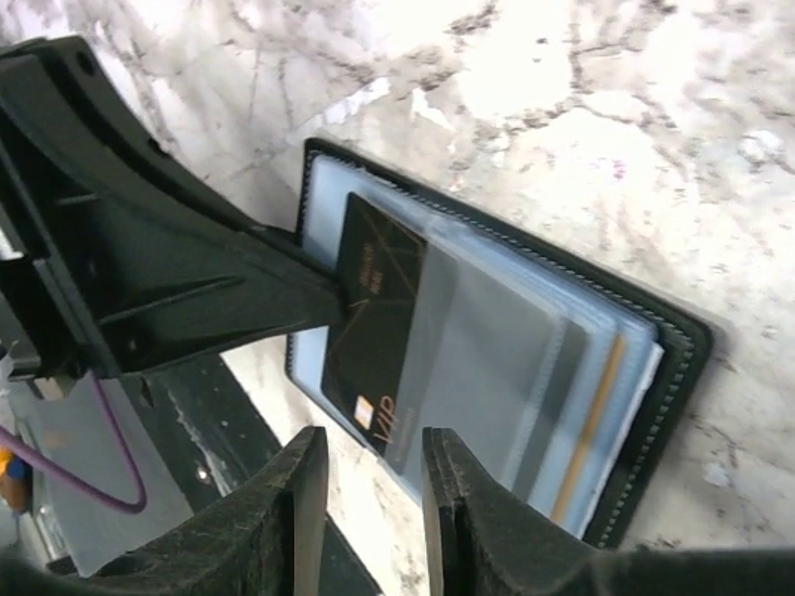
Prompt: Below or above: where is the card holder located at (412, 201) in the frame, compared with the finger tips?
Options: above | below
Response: above

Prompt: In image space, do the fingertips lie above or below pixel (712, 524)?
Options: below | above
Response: above

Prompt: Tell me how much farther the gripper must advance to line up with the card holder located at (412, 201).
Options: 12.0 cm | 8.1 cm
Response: 8.1 cm

